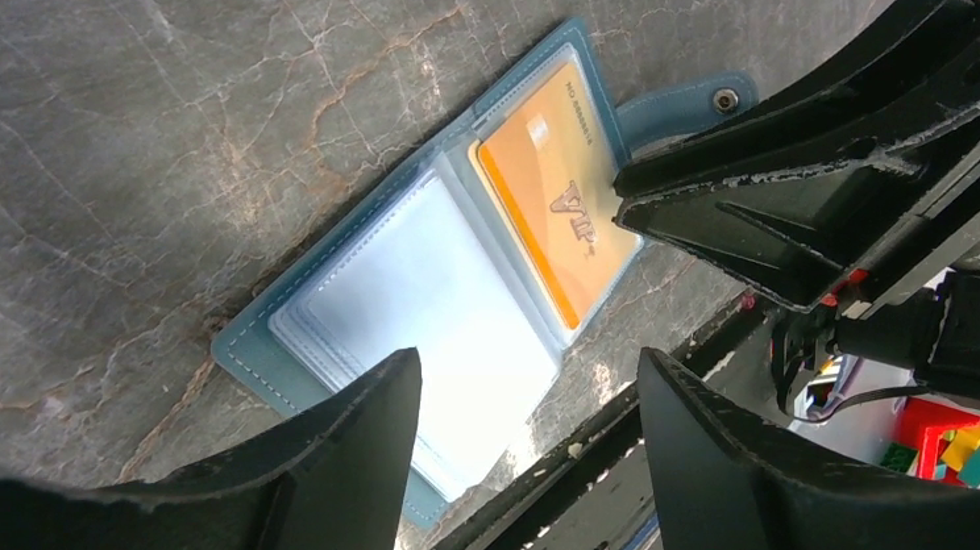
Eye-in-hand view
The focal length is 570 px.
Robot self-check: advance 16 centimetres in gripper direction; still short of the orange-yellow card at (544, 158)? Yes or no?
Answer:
No.
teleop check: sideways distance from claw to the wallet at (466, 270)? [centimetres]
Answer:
Left 2 centimetres.
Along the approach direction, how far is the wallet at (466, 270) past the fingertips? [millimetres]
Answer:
About 38 millimetres.
